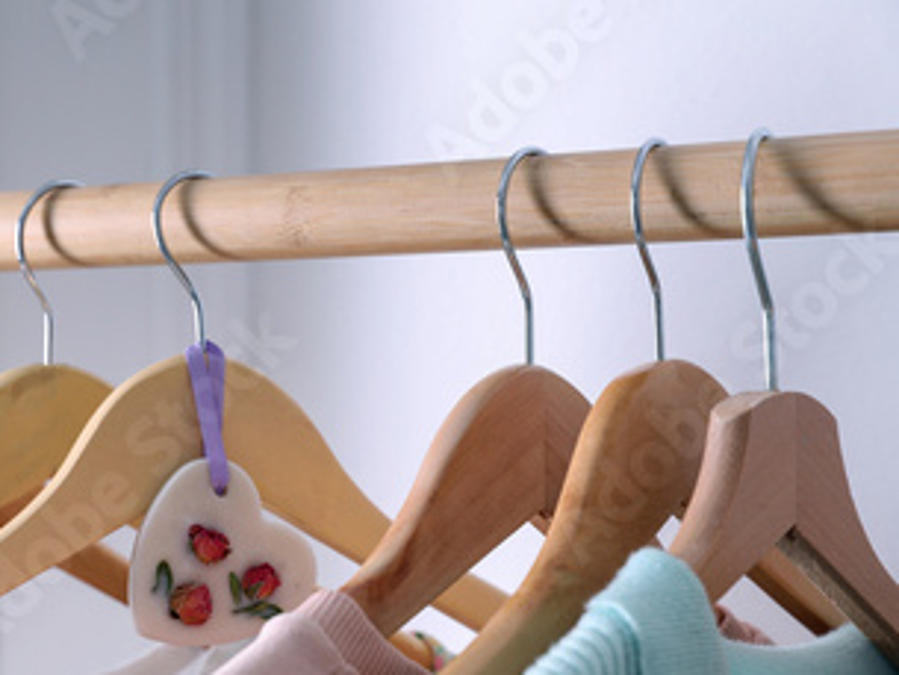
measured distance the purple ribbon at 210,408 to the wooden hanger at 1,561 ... 3.7 inches
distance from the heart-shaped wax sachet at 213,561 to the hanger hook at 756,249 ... 8.5 inches
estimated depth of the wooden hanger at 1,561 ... 30.5 inches
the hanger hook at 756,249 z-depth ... 28.1 inches
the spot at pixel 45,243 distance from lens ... 33.2 inches
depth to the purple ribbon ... 32.1 inches
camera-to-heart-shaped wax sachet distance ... 32.6 inches
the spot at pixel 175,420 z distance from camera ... 32.1 inches
